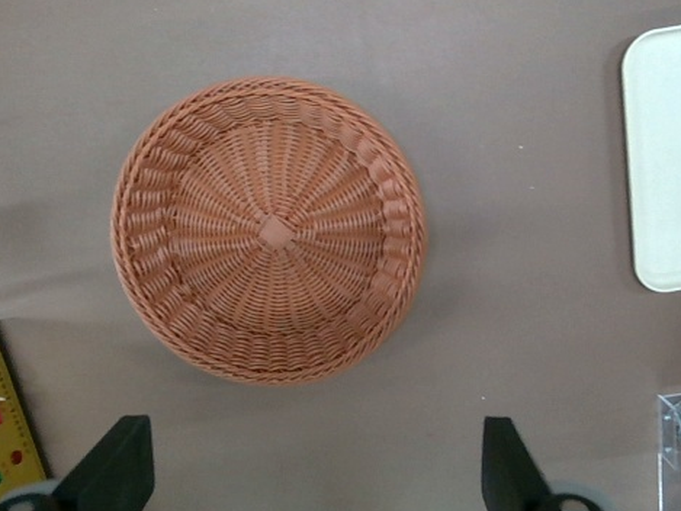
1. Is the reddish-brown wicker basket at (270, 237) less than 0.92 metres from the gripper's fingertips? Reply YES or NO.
YES.
